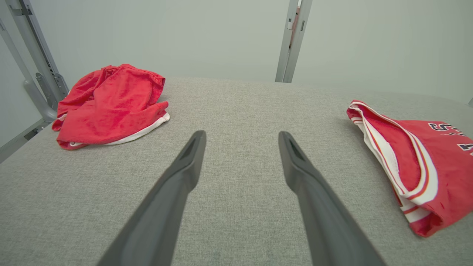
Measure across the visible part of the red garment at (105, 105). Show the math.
Physical size ≈ 17.6 cm
Edges: (58, 111), (157, 99)
Size in the image = sqrt((157 - 58)^2 + (111 - 99)^2) = 100 px
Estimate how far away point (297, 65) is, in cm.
76.1
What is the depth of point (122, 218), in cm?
18.0
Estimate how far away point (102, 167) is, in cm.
22.2
